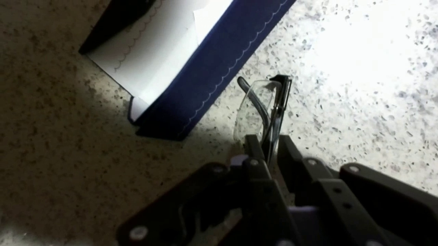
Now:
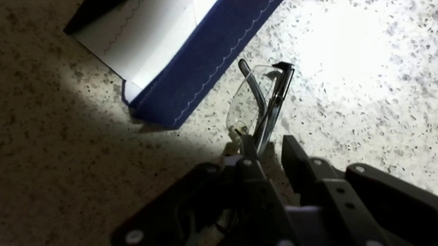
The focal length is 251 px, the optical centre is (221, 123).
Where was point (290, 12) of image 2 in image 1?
[286, 31]
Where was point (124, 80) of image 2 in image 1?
[132, 96]
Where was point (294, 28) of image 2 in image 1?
[291, 46]
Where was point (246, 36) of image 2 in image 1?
[244, 56]
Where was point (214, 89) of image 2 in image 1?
[215, 104]
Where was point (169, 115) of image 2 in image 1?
[172, 130]
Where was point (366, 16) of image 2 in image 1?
[362, 35]
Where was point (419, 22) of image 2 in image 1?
[415, 39]
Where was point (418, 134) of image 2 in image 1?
[415, 150]
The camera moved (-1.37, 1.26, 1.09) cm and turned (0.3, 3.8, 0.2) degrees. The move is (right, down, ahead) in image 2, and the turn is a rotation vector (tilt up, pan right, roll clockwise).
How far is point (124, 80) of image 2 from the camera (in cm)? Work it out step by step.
Match in image 1: (132, 96)
Lens distortion: small
Without the rotation = (132, 96) rotated by (-0.3, -3.8, -0.2) degrees = (113, 97)
Parallax in y = 97 − 80 = 17 px
Pixels from centre = 97 − 123 = -26 px
Depth = (focal length × move down − pixels from centre × move ahead) ÷ parallax = (251 × 1.26 − (-26) × 1.09) ÷ 17 = (316.26 − (-28.34)) ÷ 17 = 344.6 ÷ 17 = 20.3 cm
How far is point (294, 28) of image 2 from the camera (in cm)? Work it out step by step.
Match in image 1: (291, 46)
Lens distortion: small
Without the rotation = (291, 46) rotated by (-0.3, -3.8, -0.2) degrees = (273, 48)
Parallax in x = 273 − 294 = -21 px
Pixels from centre = 273 − 221 = 52 px
Depth = (focal length × move right − pixels from centre × move ahead) ÷ parallax = (251 × (-1.37) − 52 × 1.09) ÷ (-21) = (-343.87 − 56.68) ÷ (-21) = -400.55 ÷ (-21) = 19.1 cm
